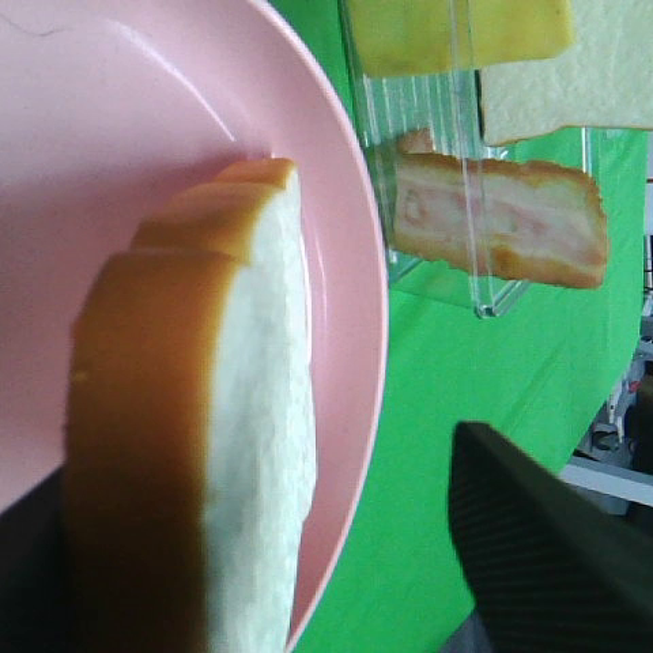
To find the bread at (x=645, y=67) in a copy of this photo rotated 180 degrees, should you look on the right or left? left
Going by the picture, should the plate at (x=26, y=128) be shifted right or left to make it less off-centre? right
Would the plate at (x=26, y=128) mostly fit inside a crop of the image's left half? yes
